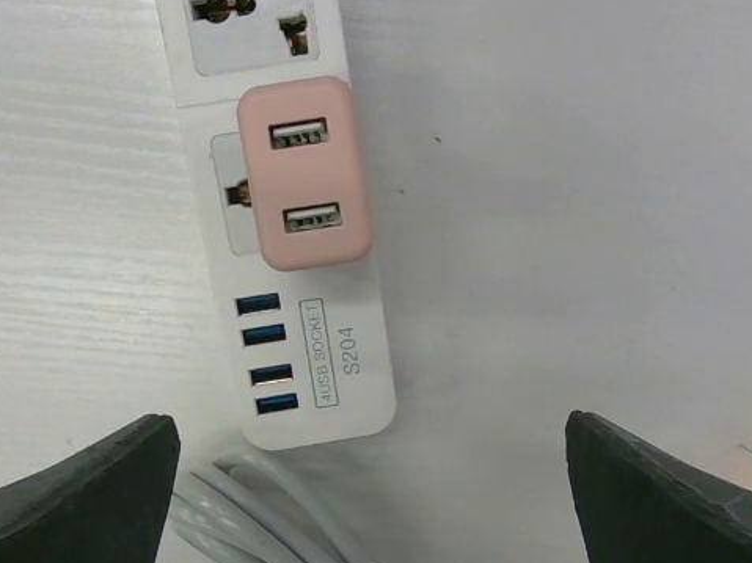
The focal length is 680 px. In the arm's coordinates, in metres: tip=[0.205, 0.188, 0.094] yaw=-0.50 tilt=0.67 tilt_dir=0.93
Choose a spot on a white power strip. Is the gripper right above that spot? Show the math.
White power strip: at (251, 21)
Spot straight below the gripper: (348, 363)
Gap right in the image ≈ -0.024 m
Gap up in the image ≈ 0.095 m
Image right, in the arm's axes = (cos(yaw), sin(yaw)) = (cos(-0.50), sin(-0.50)) = (0.878, -0.479)
Image up, in the arm's axes = (-sin(yaw), cos(yaw)) = (0.479, 0.878)
Move = gap right × image right + gap up × image up = -0.024 × (0.878, -0.479) + 0.095 × (0.479, 0.878) = (0.024, 0.095) m
Target = tip + move = (0.205, 0.188) + (0.024, 0.095) = (0.229, 0.283) m
Length of the move = √(0.024² + 0.095²) = 0.098 m
Lined up (within 0.02 m)? 0.098 ≥ 0.02, so no
